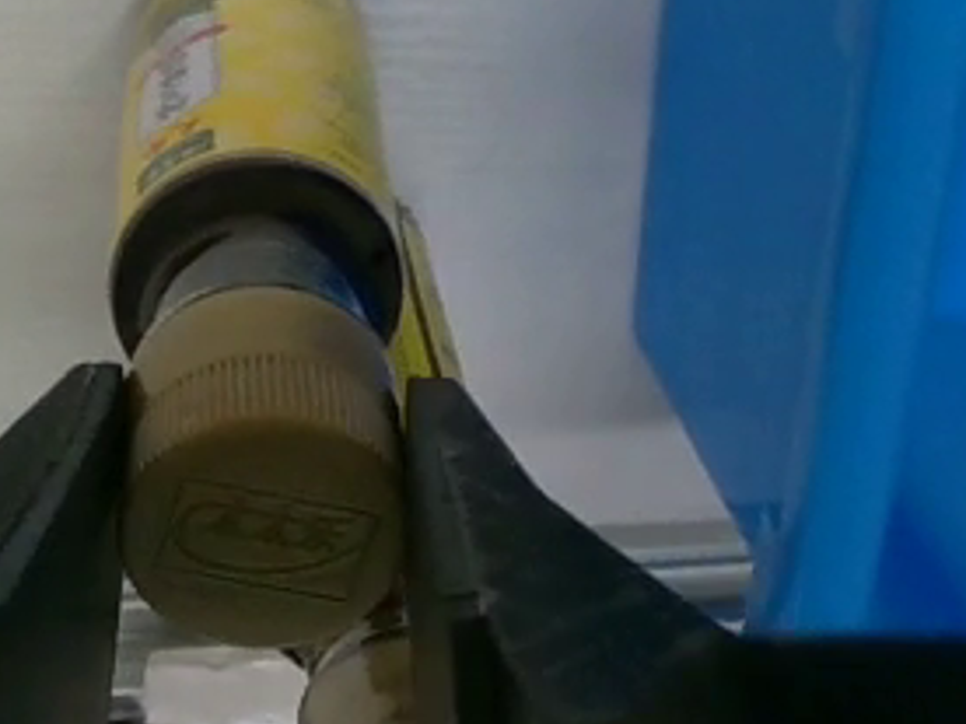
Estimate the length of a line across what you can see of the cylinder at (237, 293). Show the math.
Real span ≈ 3.6 cm
Opposite edges: (113, 293), (400, 293)
Span in the image = 400 - 113 = 287 px
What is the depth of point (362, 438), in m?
0.130
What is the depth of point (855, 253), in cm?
17.2
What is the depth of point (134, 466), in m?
0.131
